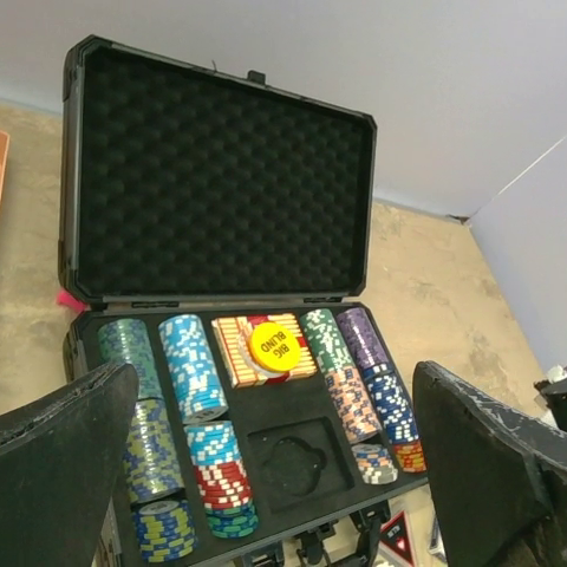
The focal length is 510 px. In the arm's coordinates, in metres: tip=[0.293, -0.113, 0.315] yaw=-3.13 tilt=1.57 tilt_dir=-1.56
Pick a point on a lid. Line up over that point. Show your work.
Lid: at (219, 165)
Where the gripper would land: (73, 565)
Error right in the image ~ 0.021 m
Error up in the image ~ 0.333 m
Image right, in the arm's axes = (cos(yaw), sin(yaw)) = (cos(-3.13), sin(-3.13)) = (-1.000, -0.012)
Image up, in the arm's axes = (-sin(yaw), cos(yaw)) = (0.012, -1.000)
Move = error right * image right + error up * image up = 0.021 * (-1.000, -0.012) + 0.333 * (0.012, -1.000) = (-0.017, -0.333) m
Goal = tip + move = (0.293, -0.113) + (-0.017, -0.333) = (0.276, -0.446) m
Length of the move = sqrt((-0.017)**2 + (-0.333)**2) = 0.333 m
Already lined up (within 0.02 m)? 0.333 >= 0.02, so no
